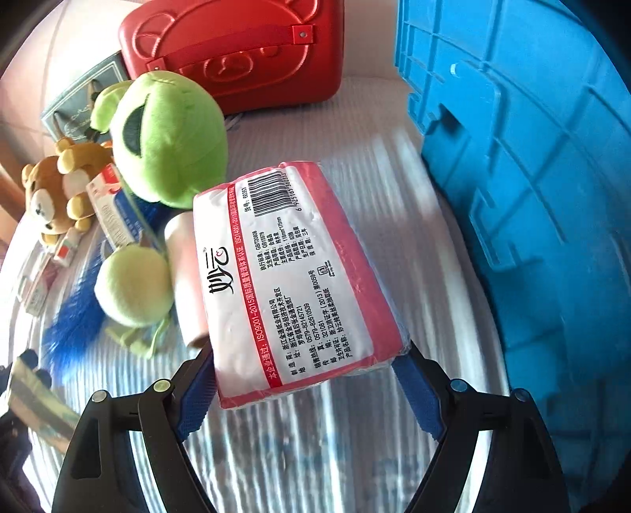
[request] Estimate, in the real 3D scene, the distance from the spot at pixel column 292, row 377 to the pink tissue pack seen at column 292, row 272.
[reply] 3.9 centimetres
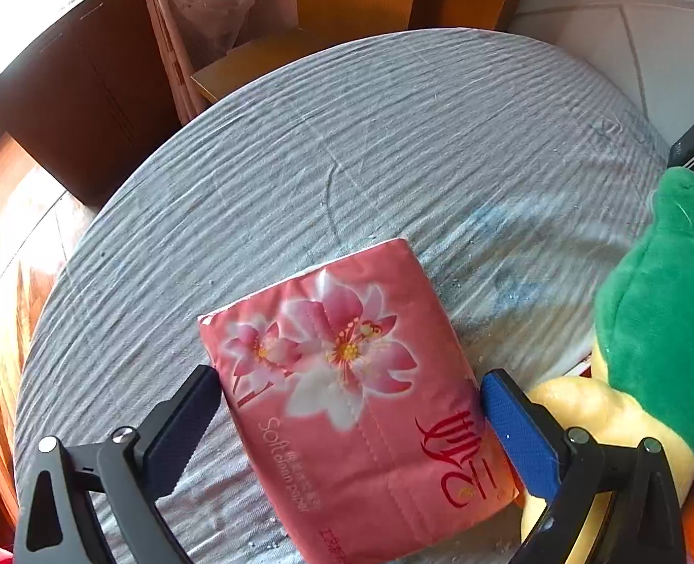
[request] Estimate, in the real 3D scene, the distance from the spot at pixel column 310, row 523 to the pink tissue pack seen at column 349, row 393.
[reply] 5.1 centimetres
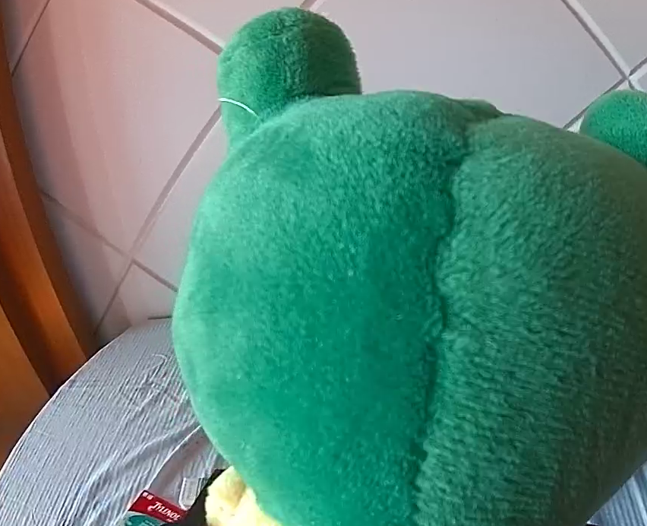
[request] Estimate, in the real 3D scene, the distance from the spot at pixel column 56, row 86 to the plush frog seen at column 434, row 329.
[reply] 88.6 centimetres
